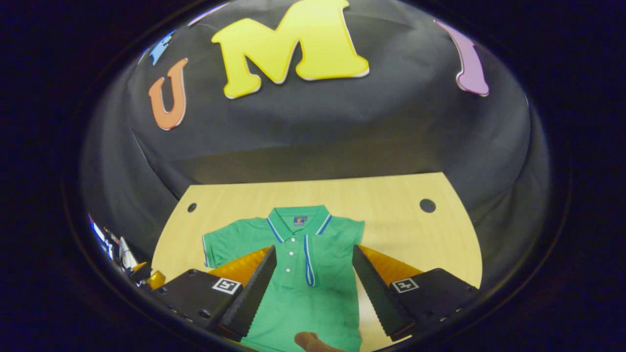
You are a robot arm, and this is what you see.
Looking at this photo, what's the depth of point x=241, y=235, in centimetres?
37.4 cm
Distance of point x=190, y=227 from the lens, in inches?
15.8 in
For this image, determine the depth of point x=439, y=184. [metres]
0.421 m
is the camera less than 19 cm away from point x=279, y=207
no
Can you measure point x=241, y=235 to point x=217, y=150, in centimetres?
31.2 cm
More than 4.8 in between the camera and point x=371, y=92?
yes
